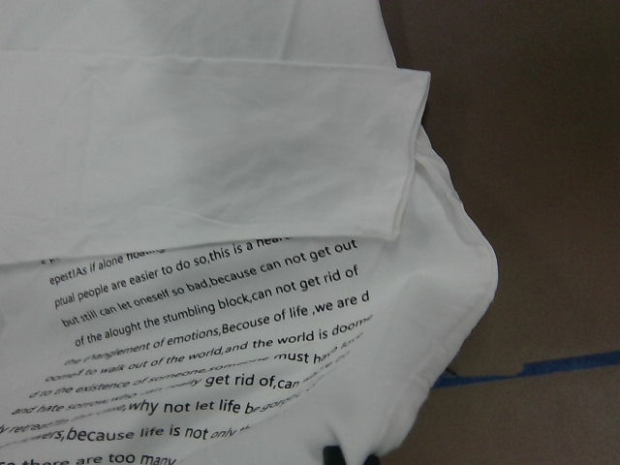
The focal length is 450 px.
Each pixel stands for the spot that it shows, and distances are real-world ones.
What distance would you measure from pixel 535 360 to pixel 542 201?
123 mm

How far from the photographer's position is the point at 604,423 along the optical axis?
0.335 meters

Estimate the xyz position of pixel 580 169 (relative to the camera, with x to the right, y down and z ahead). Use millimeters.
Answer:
(195, -45, 324)

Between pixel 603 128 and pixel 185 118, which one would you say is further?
pixel 185 118

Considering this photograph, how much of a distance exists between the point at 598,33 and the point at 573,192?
0.111 meters

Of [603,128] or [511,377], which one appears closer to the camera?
[603,128]

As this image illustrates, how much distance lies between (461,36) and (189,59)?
0.724ft

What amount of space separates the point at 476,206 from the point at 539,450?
0.198m

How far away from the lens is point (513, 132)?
13.07 inches

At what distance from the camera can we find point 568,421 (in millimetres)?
342

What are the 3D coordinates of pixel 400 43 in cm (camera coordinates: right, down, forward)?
(6.9, -14.4, 34.4)

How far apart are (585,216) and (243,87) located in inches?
11.06

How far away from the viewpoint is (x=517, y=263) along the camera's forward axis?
1.117 feet

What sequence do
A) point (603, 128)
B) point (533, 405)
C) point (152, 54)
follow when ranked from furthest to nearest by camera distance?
1. point (152, 54)
2. point (533, 405)
3. point (603, 128)

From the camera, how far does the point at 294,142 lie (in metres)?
0.356

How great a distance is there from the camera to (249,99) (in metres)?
0.368

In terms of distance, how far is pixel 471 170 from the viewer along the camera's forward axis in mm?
342

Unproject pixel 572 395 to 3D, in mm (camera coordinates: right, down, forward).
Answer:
(198, 125, 340)

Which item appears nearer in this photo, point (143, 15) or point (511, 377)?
point (511, 377)

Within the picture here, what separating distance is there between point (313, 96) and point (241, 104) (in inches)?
2.38

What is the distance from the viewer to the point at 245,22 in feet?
1.200

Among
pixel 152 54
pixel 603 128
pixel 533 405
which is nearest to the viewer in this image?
pixel 603 128

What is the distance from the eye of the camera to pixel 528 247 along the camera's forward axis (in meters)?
0.338
